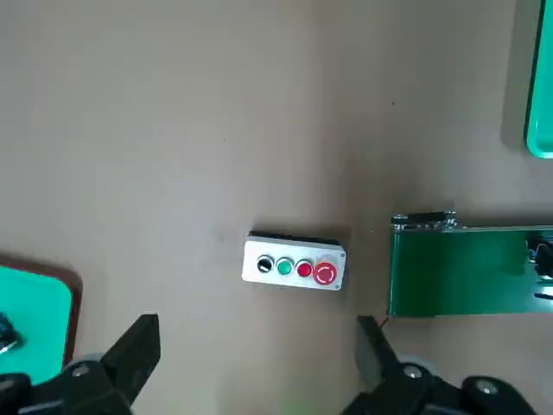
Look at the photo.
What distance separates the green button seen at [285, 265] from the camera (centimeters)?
55.3 centimeters.
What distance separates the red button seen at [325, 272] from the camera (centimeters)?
54.7 centimeters.
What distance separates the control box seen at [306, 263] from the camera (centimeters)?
55.5 centimeters.
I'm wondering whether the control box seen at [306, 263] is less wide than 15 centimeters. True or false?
True.
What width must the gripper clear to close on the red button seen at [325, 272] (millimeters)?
37 millimeters.
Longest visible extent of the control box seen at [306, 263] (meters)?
0.171 meters.
